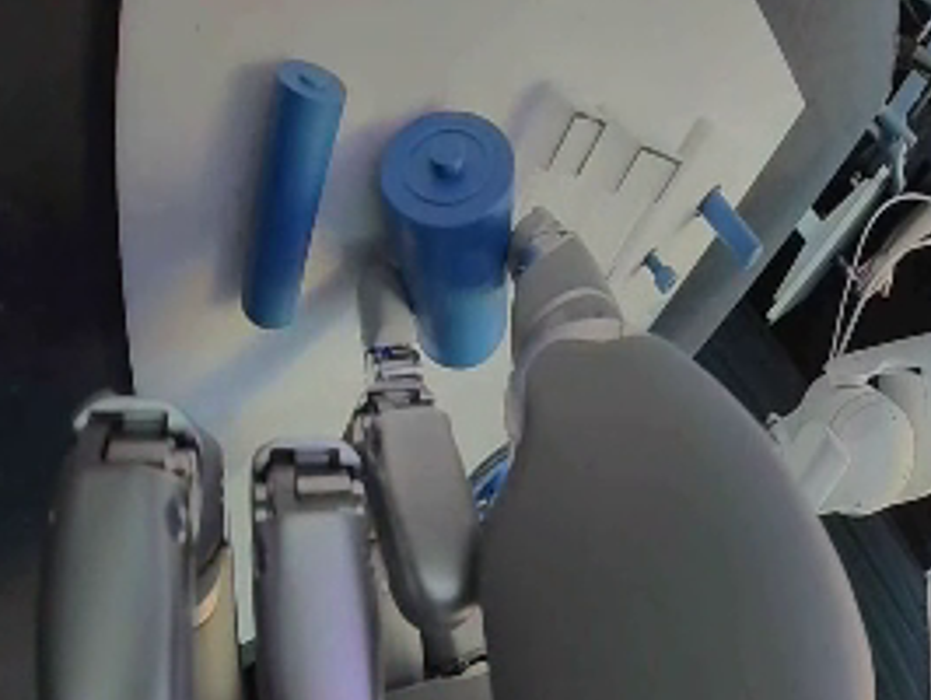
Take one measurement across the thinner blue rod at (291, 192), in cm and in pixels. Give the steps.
Real size ≈ 4.8 cm
Opposite edges: (269, 328), (313, 66)
Size in pixels = sqrt((313 - 269)^2 + (328 - 66)^2) = 266 px
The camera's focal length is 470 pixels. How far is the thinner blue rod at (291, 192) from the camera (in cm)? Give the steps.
Distance from the camera = focal length * real size / size in pixels = 470 * 4.8 / 266 = 8.5 cm
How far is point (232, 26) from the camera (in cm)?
6.8
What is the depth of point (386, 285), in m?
0.13
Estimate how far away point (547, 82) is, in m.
0.13
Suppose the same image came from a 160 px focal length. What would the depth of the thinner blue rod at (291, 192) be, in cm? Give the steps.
Distance from the camera = focal length * real size / size in pixels = 160 * 4.8 / 266 = 2.9 cm
